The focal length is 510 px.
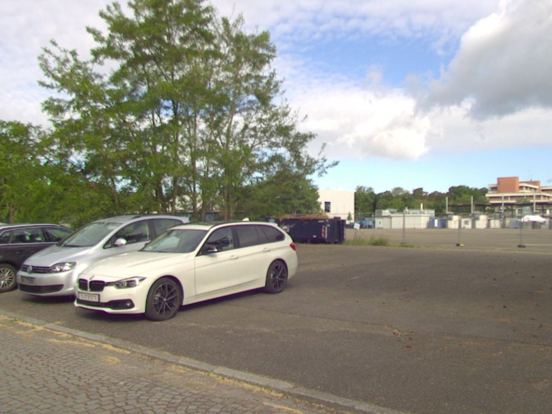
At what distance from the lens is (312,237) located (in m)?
31.9

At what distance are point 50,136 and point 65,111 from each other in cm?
285

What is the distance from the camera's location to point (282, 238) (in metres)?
10.5

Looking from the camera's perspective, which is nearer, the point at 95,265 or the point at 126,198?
the point at 95,265

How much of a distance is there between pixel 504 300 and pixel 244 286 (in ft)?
14.9

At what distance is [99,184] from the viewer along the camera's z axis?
2006cm

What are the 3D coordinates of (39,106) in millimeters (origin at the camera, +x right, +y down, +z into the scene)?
(-7927, -3281, 17304)

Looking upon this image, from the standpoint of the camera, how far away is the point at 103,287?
7.87 meters

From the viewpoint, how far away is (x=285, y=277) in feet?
33.5

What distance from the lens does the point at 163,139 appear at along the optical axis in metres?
16.7

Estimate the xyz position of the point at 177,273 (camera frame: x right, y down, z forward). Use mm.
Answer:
(-1539, 1010, 8051)

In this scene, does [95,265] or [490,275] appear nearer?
[95,265]

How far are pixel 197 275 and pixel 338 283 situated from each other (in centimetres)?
395

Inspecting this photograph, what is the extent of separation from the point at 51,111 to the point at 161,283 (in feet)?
39.7

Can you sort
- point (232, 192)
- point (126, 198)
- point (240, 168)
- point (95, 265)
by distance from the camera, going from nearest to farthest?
point (95, 265)
point (126, 198)
point (232, 192)
point (240, 168)

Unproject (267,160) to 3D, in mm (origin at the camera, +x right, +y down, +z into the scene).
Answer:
(-419, -2049, 23279)

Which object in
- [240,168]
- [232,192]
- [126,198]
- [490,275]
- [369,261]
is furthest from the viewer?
[240,168]

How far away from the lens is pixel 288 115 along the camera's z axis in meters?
23.5

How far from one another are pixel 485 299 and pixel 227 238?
4696 millimetres

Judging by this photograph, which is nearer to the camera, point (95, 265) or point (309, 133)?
point (95, 265)

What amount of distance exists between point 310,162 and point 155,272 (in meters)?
13.6

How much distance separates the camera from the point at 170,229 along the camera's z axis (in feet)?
31.7

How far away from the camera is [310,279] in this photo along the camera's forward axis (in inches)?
472
